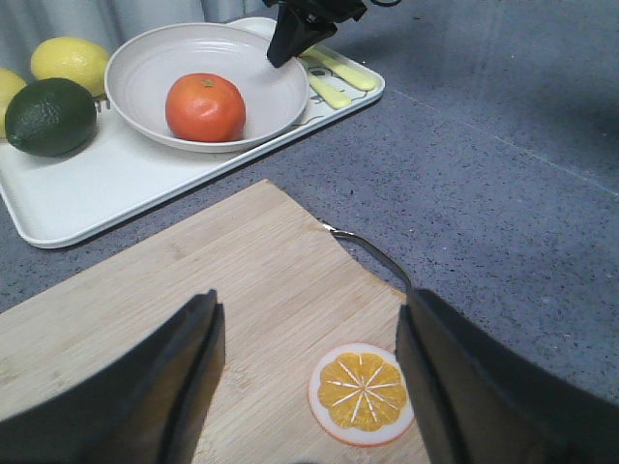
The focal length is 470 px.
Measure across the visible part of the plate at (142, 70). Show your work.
Actual span ≈ 19.6 cm
Edge pixels: (105, 87), (308, 87)
Span in pixels = 308 - 105 = 203 px
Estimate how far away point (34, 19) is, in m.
0.572
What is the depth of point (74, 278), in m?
0.329
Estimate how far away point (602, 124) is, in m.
0.463
